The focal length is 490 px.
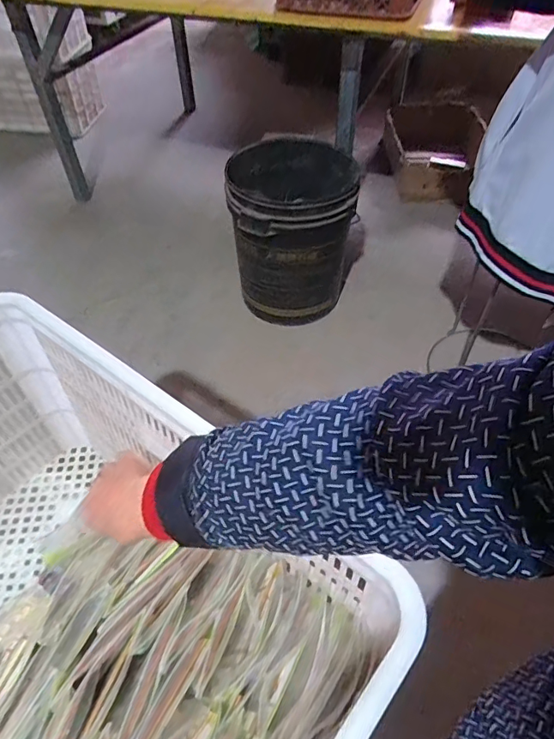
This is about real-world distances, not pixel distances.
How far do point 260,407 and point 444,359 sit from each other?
26.22 inches

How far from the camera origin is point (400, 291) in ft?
5.686

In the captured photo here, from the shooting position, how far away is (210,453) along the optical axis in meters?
0.401

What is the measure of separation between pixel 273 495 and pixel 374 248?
152.8 centimetres

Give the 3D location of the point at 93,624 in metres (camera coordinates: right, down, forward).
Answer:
(-0.185, 0.258, 0.499)

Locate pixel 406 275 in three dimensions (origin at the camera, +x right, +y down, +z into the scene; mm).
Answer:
(455, -329, 1728)

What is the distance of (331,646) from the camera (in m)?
0.453

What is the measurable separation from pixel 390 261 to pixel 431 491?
1590 millimetres

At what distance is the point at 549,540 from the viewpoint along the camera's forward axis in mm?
223

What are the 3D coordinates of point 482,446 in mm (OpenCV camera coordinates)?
(96, 36, 231)

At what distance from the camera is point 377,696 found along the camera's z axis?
33.6 cm

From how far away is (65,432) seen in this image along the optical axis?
0.791 meters

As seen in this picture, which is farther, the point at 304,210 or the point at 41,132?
the point at 41,132

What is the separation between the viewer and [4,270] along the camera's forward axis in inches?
64.61

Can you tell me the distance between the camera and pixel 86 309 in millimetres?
1759

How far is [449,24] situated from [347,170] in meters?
0.388

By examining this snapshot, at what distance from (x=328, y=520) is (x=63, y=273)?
1.605 metres

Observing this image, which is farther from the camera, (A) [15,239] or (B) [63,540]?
(A) [15,239]

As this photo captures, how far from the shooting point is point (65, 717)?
420 mm

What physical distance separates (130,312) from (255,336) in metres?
0.455

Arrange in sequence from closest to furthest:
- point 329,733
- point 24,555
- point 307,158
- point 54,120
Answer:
point 329,733 → point 24,555 → point 307,158 → point 54,120

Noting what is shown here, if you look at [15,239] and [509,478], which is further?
[15,239]

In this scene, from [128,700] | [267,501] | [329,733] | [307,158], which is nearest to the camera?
[267,501]
